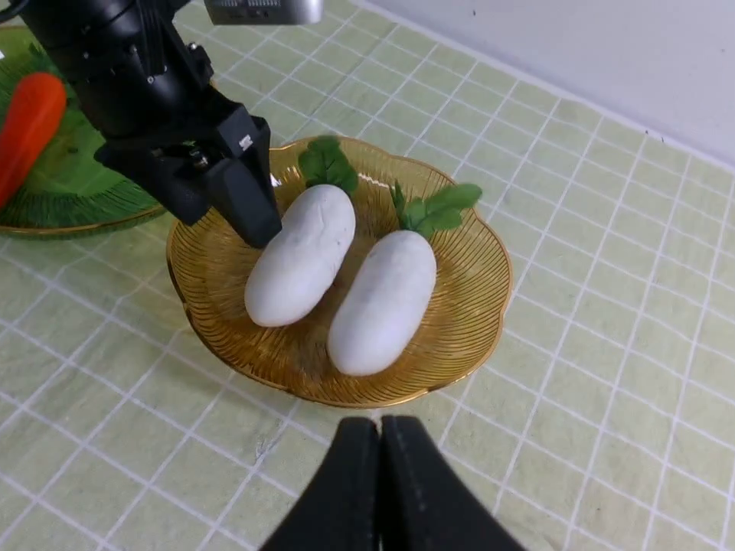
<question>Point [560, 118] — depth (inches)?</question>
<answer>Approximately 28.3 in.</answer>
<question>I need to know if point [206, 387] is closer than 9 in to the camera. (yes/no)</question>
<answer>No</answer>
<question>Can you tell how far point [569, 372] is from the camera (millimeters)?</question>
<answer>524 mm or so.</answer>
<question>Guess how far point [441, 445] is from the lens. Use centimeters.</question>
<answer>46.7 cm or so.</answer>
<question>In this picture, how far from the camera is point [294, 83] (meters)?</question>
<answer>I'd estimate 0.678 m.</answer>
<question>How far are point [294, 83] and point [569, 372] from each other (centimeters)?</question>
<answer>Approximately 37.6 cm.</answer>
